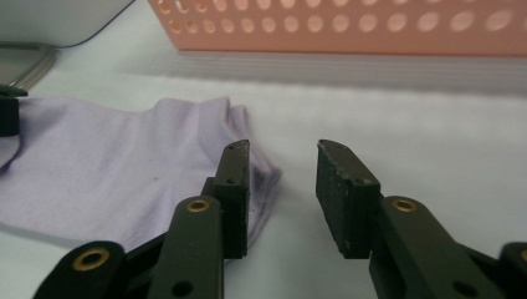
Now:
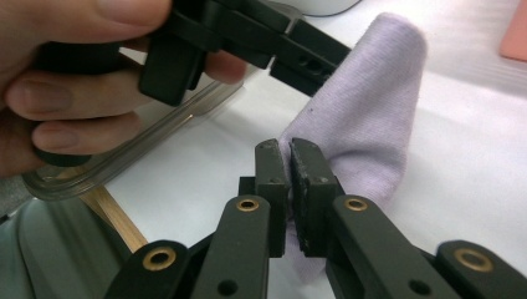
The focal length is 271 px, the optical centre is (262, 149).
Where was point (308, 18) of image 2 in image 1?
[61, 49]
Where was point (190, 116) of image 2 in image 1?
out of view
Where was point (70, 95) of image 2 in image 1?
out of view
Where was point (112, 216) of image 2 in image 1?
out of view
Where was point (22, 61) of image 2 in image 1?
out of view
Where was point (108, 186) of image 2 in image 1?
out of view
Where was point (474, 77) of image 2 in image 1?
[157, 70]
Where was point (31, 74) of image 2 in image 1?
out of view
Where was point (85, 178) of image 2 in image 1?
out of view
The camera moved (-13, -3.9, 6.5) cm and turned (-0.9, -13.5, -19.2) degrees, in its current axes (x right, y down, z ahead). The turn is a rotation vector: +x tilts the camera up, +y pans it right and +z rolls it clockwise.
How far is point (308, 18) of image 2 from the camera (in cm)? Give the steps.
Match in image 1: (61, 49)
Lens distortion: small
Corrected for the turn = (61, 49) rotated by (0.9, 13.5, 19.2) degrees = (182, 12)
Shift in x = 182 − 308 = -126 px
Pixels from centre = 182 − 262 = -80 px
Depth = (focal length × move right − pixels from centre × move ahead) / shift = (271 × (-13) − (-80) × 6.5) / (-126) = (-3523 − (-520)) / (-126) = -3003 / (-126) = 23.8 cm
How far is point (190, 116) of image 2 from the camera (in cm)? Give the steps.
Match in image 1: out of view, so can't triangulate
Estimated depth ≈ 18.3 cm
